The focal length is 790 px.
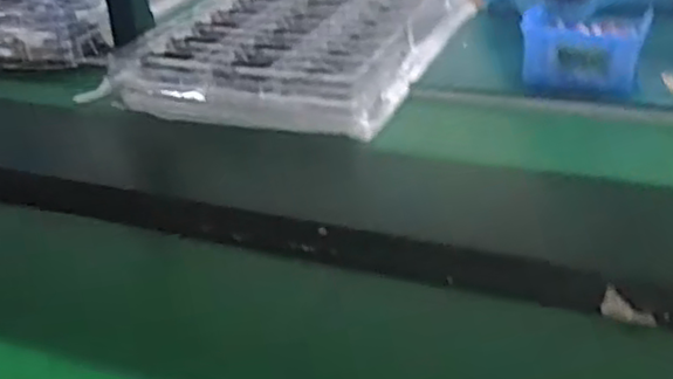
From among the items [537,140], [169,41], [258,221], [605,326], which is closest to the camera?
[605,326]

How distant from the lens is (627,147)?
79.1 centimetres

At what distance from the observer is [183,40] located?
3.124ft

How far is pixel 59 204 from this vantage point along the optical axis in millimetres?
728

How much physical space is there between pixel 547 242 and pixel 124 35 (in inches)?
22.96

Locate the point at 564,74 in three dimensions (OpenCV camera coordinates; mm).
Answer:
(236, -119, 847)

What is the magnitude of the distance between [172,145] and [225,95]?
0.687 feet

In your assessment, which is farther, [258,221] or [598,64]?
[598,64]

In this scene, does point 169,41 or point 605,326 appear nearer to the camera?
point 605,326

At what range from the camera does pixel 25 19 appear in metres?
1.00

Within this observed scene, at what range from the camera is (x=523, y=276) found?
1.863ft

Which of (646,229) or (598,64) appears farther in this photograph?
(598,64)

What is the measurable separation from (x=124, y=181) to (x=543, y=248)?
523 mm

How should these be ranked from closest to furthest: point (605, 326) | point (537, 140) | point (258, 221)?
1. point (605, 326)
2. point (258, 221)
3. point (537, 140)

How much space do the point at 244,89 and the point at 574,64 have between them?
34.2 cm

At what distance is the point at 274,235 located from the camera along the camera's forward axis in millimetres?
632

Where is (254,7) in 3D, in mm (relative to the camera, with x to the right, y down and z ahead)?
(-109, -238, 1049)

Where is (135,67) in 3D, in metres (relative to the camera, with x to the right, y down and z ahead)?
(-0.227, -0.137, 0.887)

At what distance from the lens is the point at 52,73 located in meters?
1.02

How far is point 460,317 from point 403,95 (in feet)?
1.17

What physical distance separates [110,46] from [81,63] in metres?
0.05

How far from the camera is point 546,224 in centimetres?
74.5

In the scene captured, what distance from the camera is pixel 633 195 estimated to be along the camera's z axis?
706 mm
